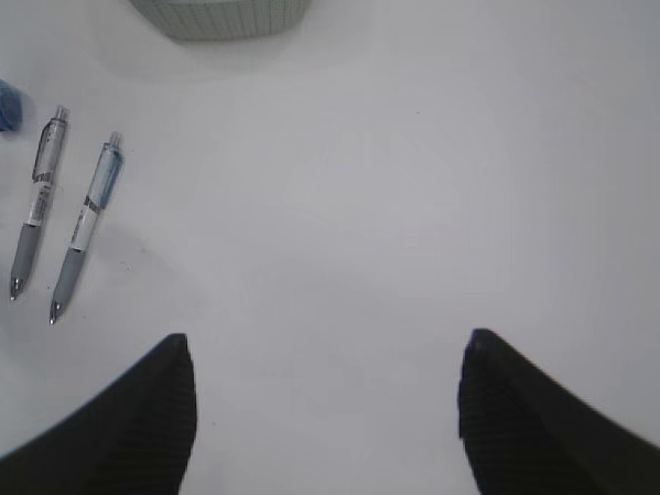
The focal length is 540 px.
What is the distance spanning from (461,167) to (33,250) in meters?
0.335

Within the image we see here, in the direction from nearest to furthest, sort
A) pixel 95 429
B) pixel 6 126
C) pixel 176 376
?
1. pixel 95 429
2. pixel 176 376
3. pixel 6 126

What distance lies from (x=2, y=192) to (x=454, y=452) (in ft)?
1.291

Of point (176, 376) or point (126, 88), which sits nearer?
point (176, 376)

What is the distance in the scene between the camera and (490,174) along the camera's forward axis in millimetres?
435

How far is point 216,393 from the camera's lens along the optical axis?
1.329 ft

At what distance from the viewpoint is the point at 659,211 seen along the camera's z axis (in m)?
0.436

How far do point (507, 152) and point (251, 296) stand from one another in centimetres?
23.4

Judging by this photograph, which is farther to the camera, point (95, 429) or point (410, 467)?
point (410, 467)

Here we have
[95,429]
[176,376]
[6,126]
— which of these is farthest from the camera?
[6,126]

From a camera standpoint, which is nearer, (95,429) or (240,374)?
(95,429)

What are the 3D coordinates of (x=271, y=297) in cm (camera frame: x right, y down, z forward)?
(-4.5, 3.8, 41.5)

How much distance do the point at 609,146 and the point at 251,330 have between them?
32.3 cm

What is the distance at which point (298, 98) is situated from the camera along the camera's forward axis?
43.6cm

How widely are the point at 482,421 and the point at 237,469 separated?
1.092ft

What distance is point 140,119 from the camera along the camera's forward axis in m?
0.429

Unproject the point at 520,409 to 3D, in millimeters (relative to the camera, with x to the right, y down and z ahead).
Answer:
(31, 26, 90)

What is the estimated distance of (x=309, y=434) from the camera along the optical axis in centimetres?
40.4

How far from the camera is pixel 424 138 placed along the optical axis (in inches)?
17.17

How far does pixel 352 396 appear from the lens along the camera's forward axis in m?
0.409

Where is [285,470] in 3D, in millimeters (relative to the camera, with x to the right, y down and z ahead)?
(-32, 162, 401)

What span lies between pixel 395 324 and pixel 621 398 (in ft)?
0.592

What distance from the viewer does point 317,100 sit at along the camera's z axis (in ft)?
1.433
